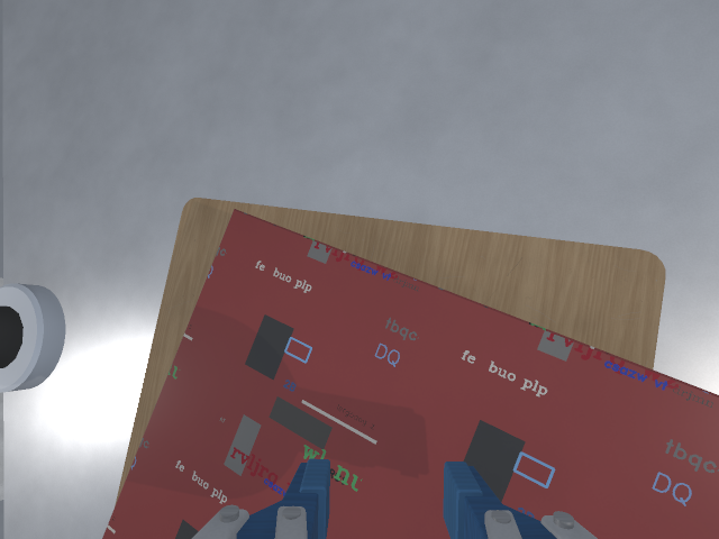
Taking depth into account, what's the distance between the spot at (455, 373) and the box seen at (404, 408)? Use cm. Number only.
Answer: 2.5
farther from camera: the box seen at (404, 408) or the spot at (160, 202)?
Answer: spot at (160, 202)
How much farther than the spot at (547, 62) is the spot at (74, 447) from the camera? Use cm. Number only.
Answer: 7.8
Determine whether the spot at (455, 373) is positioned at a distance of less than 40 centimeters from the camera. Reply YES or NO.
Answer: YES
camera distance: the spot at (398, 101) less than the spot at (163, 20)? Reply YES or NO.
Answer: YES
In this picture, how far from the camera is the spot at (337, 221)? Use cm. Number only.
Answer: 26.5
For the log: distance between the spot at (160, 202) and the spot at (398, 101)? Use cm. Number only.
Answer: 20.2
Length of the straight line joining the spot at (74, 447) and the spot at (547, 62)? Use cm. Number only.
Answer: 43.5
